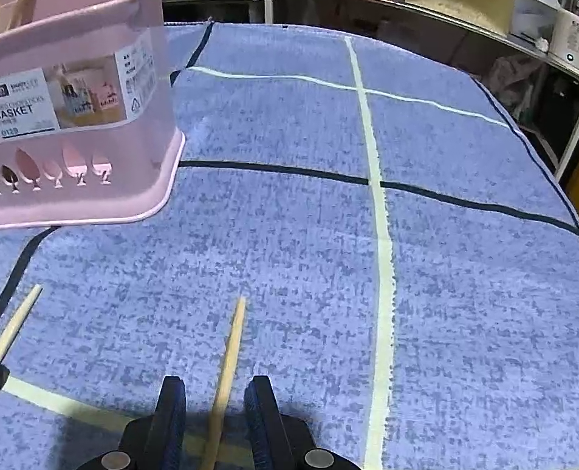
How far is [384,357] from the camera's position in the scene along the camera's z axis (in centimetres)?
13.4

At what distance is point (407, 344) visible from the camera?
139 millimetres

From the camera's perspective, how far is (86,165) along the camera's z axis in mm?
158

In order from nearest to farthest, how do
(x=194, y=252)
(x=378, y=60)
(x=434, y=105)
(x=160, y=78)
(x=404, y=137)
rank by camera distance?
(x=194, y=252)
(x=160, y=78)
(x=404, y=137)
(x=434, y=105)
(x=378, y=60)

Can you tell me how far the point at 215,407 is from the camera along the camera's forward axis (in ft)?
0.38

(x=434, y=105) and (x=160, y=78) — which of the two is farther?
(x=434, y=105)

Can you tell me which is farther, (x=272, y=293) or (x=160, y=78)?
(x=160, y=78)

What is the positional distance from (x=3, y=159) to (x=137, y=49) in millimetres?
88

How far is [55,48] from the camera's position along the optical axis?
114 millimetres

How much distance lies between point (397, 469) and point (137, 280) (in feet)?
0.42

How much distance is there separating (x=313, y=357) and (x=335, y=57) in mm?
347

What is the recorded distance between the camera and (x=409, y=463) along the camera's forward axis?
10.6 cm

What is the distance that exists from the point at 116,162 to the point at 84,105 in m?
0.03

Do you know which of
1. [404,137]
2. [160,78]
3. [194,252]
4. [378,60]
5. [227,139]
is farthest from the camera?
[378,60]

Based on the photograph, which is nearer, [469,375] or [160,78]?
[469,375]

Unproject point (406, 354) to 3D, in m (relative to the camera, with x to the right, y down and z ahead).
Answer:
(0.047, 0.044, 0.136)

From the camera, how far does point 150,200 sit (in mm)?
182

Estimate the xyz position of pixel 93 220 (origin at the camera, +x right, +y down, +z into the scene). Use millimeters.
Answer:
(-99, -10, 173)

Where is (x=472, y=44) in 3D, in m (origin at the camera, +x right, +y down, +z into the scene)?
(0.703, -0.718, 1.132)

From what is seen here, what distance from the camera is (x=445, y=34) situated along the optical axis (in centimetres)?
115.1

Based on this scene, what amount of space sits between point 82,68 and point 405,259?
16.2 cm

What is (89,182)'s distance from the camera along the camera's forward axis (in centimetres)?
16.5

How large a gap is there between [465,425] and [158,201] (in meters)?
0.17
